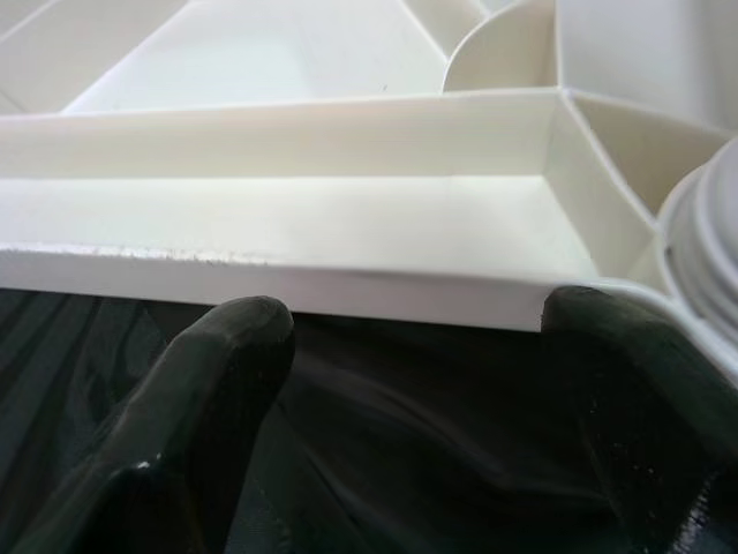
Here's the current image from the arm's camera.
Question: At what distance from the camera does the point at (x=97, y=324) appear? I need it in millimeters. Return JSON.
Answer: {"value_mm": 162}

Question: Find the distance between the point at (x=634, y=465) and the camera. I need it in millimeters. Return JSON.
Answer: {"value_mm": 68}

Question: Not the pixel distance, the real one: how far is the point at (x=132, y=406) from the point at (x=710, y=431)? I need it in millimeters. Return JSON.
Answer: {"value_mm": 71}

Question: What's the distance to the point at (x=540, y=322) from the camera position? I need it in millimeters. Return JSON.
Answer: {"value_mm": 101}

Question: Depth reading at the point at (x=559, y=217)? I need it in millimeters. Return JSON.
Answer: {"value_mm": 154}

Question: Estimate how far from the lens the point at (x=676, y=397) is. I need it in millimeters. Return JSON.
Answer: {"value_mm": 61}

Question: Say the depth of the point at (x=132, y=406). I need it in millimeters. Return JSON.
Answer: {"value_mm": 59}

